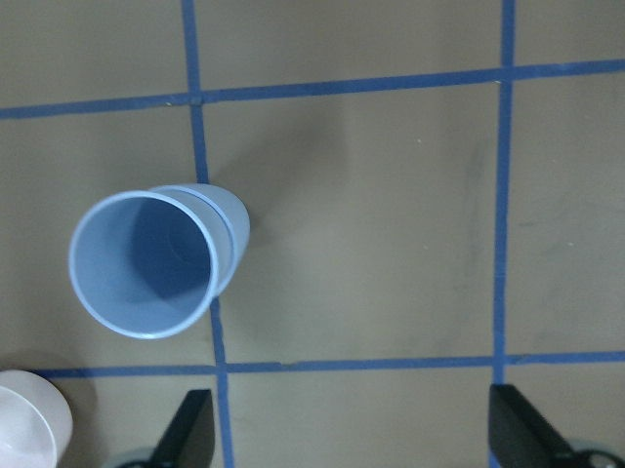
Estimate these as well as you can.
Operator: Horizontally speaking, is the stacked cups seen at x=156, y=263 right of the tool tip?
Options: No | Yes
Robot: No
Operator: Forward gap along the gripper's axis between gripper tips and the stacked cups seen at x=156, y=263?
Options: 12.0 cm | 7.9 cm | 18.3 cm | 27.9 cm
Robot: 18.3 cm
